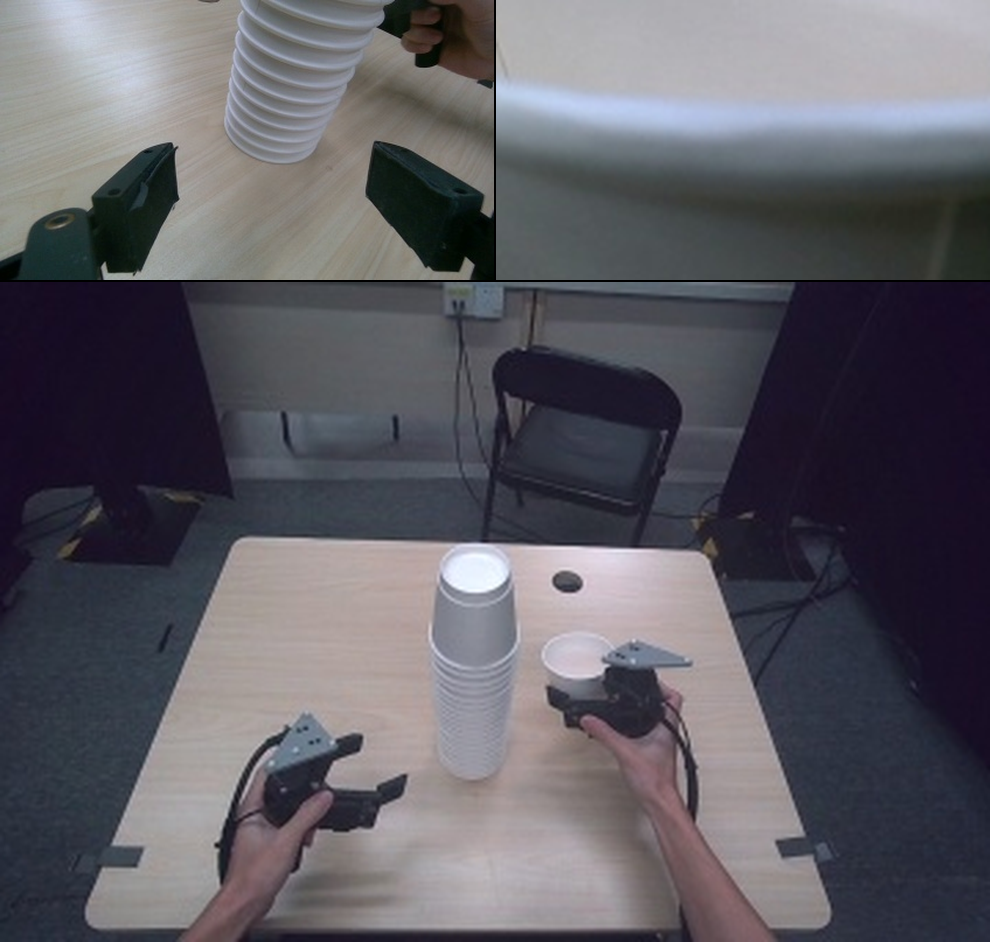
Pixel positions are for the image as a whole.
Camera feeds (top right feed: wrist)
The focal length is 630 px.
Q1. Camera distance of the cup at pixel (832, 151)? Answer in a sentence.
A1. I'd estimate 37 millimetres.

Q2. Can you tell how far the spot at (702, 125) is from the camera? Answer in a sentence.
A2. That's 37 millimetres.

Q3. From where this photo was taken, how far away is the spot at (901, 160)? Tell me briefly.
A3. 37 millimetres or so.

Q4. Using depth, how far is the spot at (823, 137) from the cup at pixel (832, 151)? Tell me briefly.
A4. Straight line: 1 millimetre.

Q5. Can you estimate how far the spot at (757, 137) is from the spot at (526, 137)? Answer in a sentence.
A5. The distance is about 15 millimetres.

Q6. What's the depth of the spot at (526, 137) in this frame? Answer in a sentence.
A6. The spot at (526, 137) sits about 40 millimetres away.

Q7. In the actual world, the spot at (702, 125) is how far from the spot at (691, 137)? Tell me briefly.
A7. Just about 1 millimetre.

